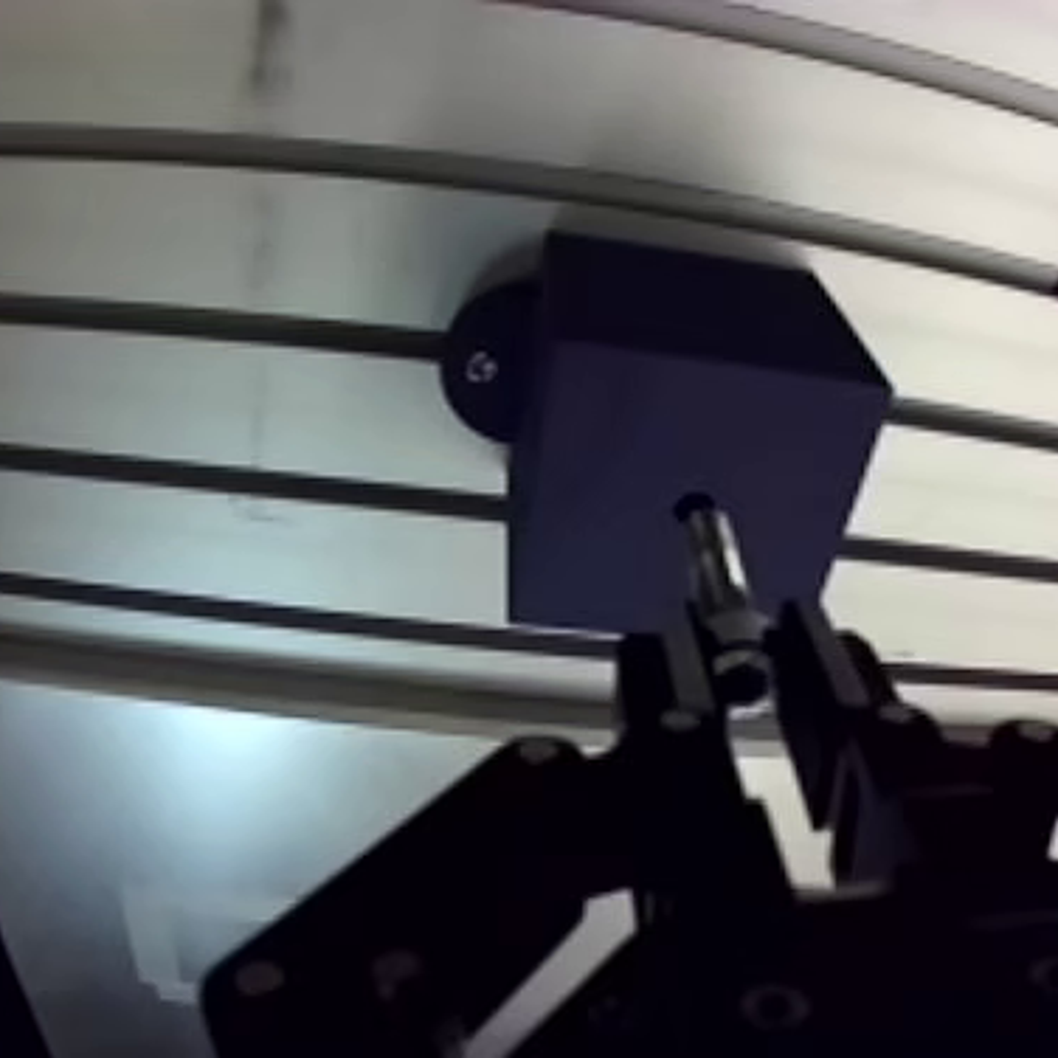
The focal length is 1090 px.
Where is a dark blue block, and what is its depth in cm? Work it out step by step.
Position in the image: (710, 392)
Edges: (522, 425), (861, 476)
Size in pixels = sqrt((861 - 522)**2 + (476 - 425)**2) = 343 px
Real size ~ 7.7 cm
Distance = focal length * real size / size in pixels = 1090 * 7.7 / 343 = 24.5 cm
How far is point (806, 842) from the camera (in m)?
0.403
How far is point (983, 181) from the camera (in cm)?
26.7
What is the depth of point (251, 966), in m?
0.093
